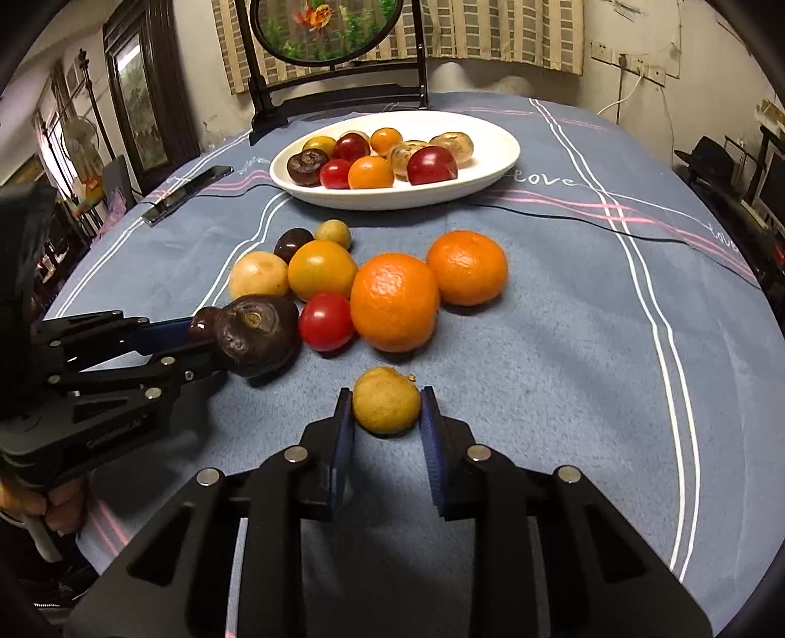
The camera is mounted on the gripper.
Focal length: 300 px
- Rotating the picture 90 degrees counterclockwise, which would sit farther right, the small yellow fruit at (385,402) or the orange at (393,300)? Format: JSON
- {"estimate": "the small yellow fruit"}
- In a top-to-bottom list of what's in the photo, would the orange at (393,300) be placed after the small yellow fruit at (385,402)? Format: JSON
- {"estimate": "no"}
